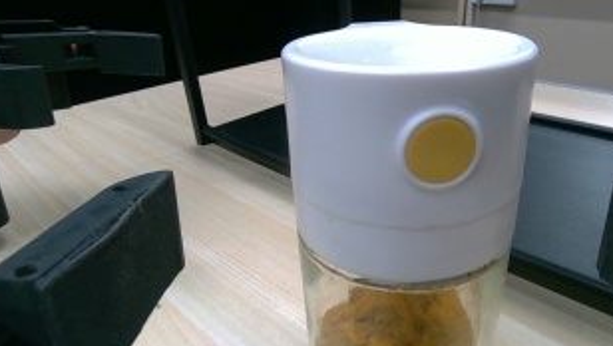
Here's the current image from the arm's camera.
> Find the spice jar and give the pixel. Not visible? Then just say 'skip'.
(408,215)
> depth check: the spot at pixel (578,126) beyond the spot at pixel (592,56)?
nope
